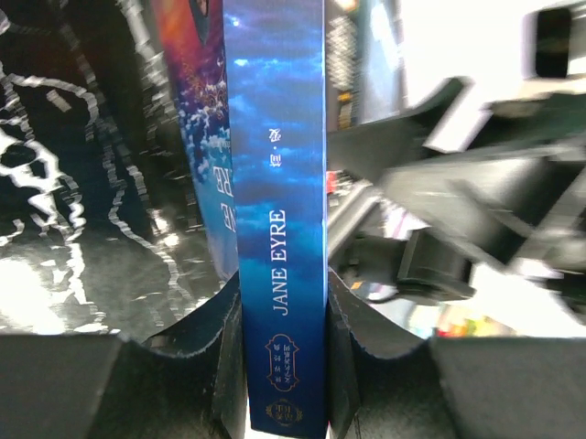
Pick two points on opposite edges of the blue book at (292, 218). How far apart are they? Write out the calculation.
Actual size ≈ 2.4 cm
Opposite edges: (236, 220), (325, 218)
Apparent size = √((325 − 236)² + (220 − 218)²) = 89 px
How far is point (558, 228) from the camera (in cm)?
17.1
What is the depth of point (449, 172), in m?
0.157
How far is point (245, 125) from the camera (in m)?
0.090
